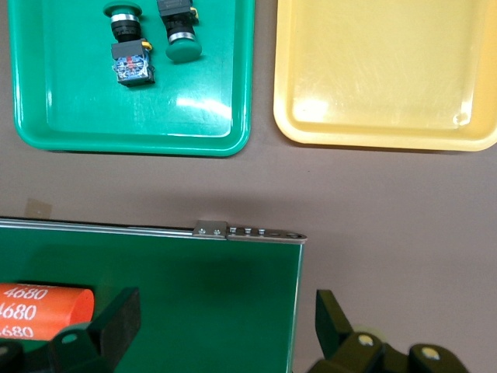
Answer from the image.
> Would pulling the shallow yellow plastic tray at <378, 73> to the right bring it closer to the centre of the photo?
No.
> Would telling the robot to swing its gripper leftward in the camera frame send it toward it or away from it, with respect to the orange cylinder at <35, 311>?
Toward it.
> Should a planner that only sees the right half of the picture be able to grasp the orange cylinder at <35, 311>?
No.
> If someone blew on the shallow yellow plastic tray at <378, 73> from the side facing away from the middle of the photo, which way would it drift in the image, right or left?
Left.
